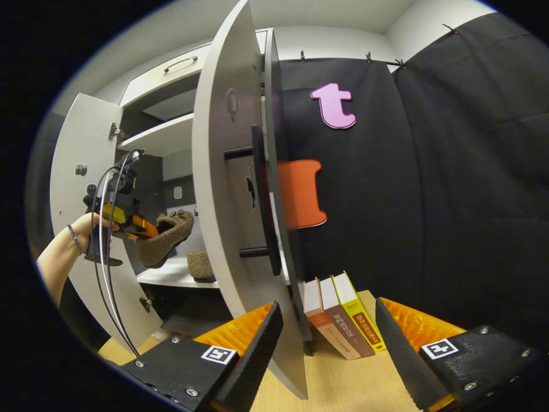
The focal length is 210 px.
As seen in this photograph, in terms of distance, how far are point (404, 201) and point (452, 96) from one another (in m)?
0.648

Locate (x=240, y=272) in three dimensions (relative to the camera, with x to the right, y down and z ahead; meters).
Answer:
(-0.033, 0.067, 0.174)

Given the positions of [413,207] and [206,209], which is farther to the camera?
[413,207]

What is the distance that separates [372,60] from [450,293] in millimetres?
1545

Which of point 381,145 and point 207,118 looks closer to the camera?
point 207,118

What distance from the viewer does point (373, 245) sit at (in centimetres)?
82.0

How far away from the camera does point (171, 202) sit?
0.783m

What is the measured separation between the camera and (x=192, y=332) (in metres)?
0.471

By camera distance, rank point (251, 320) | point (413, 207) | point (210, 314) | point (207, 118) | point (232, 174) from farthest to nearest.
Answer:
point (413, 207), point (210, 314), point (232, 174), point (207, 118), point (251, 320)

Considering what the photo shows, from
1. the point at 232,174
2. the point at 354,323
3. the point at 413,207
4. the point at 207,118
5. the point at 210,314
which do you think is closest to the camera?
the point at 207,118

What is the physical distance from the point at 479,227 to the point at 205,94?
96.2cm

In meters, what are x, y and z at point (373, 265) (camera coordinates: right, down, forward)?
(0.450, 0.322, 0.822)

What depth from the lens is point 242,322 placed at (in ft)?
0.373

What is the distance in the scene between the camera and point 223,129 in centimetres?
18.1

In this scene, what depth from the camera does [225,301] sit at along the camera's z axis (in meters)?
0.158

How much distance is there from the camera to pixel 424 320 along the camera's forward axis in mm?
77

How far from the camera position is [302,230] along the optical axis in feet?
2.823

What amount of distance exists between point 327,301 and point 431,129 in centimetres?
97.1

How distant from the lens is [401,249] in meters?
0.798

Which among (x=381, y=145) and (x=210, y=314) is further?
(x=381, y=145)

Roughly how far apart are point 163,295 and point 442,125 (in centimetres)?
143.1

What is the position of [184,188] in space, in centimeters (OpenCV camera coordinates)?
(-37.6, -7.8, 77.2)

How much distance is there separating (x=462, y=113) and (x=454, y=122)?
67mm
